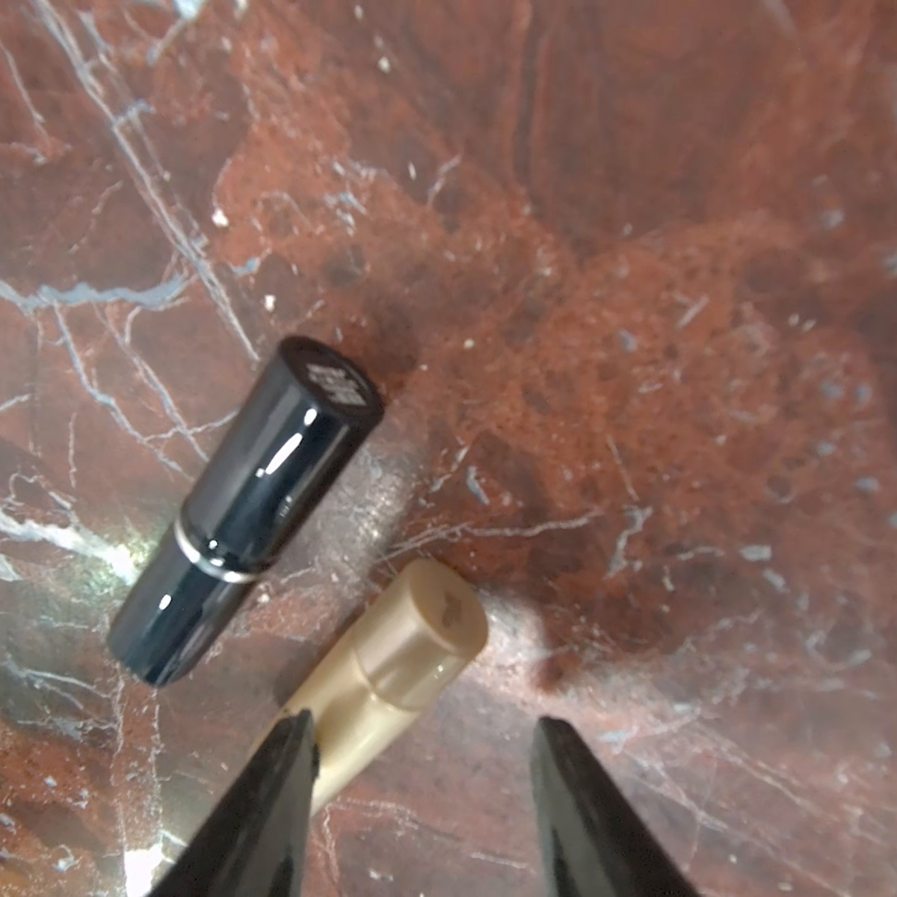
Q1. If a laser dot intended for the glossy black lipstick at [247, 513] fell on the gold lipstick at [401, 660], would the dot be off to the right or left of where it should be?
A: left
B: right
A1. B

Q2. If the glossy black lipstick at [247, 513] slid sideways at a constant speed, which way, right or left, would get it out of the photo sooner?
A: left
B: right
A2. A

Q3. Picture a shutter sliding down over the image from the top. Which gets covered first: the gold lipstick at [401, 660] or the glossy black lipstick at [247, 513]?
A: the glossy black lipstick
B: the gold lipstick
A3. A

